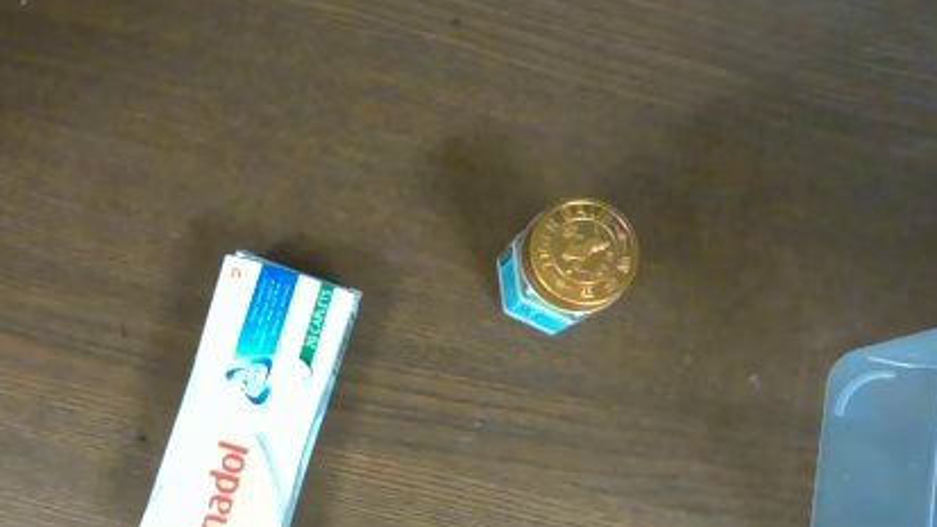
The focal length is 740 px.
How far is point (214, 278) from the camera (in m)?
0.300
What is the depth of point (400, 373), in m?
0.299
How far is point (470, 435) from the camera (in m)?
0.297
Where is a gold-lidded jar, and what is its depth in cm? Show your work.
Location: (572, 257)
Edges: (529, 227), (607, 306)
Size in the image = √((607 - 529)² + (306 - 227)²) = 111 px
Actual size ≈ 3.8 cm
Depth = focal length × actual size / size in the image = 740 × 3.8 / 111 = 25.3 cm
